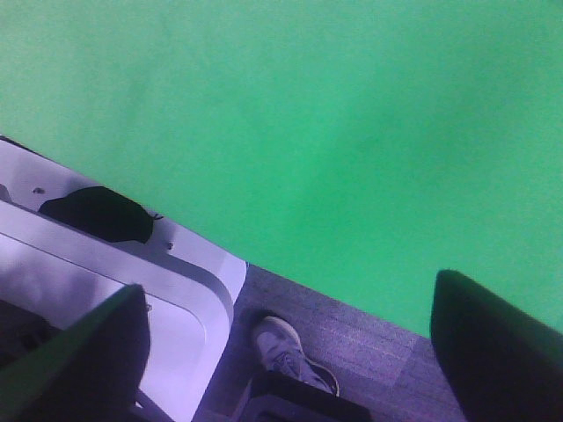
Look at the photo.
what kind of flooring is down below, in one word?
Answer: carpet
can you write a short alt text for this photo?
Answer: a wrist camera looks down at an empty green surface, with a sneaker on the floor beside a pale piece of furniture.
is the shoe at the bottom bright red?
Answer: no, it's greyish white
depth from camera for the shoe at x=281, y=348
In mm, please. No need to be exact.
Answer: 1306
